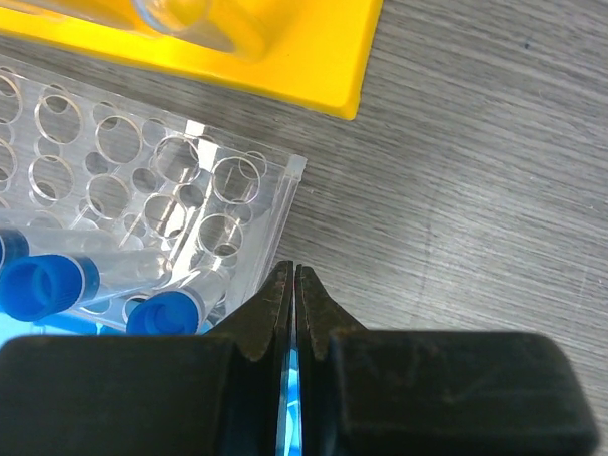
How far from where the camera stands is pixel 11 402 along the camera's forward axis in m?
0.03

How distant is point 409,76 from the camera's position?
0.14 meters

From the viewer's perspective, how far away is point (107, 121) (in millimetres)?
147

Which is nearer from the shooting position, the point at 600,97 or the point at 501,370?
the point at 501,370

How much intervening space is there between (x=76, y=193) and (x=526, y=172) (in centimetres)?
17.5

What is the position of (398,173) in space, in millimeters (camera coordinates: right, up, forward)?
(35, 20, 148)

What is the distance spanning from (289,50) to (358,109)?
0.110 feet

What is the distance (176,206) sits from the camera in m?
0.15

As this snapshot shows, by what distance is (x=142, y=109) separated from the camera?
14.5 centimetres

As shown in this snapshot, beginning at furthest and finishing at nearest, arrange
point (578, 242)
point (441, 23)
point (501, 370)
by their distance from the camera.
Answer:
1. point (578, 242)
2. point (441, 23)
3. point (501, 370)

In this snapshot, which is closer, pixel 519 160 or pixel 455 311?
pixel 519 160

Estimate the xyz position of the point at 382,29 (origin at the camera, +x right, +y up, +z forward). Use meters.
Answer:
(0.027, 0.068, 0.133)

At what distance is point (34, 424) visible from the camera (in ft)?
0.10

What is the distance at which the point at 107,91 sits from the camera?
0.14 m

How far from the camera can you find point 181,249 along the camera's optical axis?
160 mm

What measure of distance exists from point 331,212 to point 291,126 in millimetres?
36

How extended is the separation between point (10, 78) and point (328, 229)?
13.3 cm

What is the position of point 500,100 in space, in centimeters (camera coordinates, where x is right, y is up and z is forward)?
(6.9, 4.5, 13.8)

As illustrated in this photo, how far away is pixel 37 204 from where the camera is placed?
15.7 cm

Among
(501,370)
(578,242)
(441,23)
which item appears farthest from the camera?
(578,242)

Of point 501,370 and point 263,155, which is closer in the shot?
point 501,370

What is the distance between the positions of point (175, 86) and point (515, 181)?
5.14 inches

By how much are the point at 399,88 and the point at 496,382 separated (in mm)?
124
